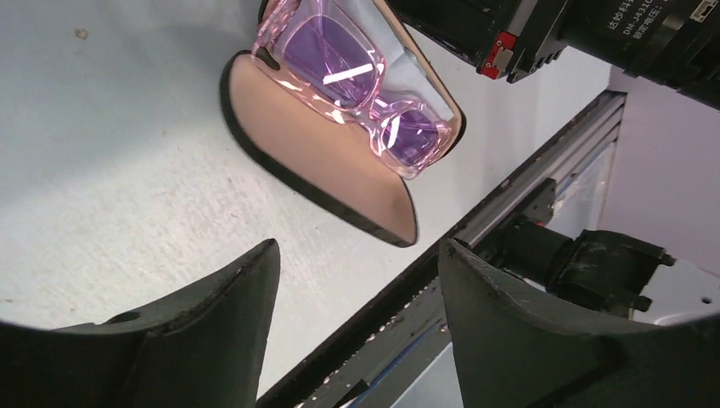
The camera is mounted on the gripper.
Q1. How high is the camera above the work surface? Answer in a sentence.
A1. The camera is 19.0 centimetres above the work surface.

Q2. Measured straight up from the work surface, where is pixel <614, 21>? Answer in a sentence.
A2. Pixel <614, 21> is 12.8 centimetres above the work surface.

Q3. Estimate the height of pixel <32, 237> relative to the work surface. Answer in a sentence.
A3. Pixel <32, 237> is 0.0 centimetres above the work surface.

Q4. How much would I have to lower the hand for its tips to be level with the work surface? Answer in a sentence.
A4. The fingertips are 9.0 centimetres off the work surface.

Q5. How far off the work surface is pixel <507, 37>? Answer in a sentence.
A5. Pixel <507, 37> is 9.4 centimetres above the work surface.

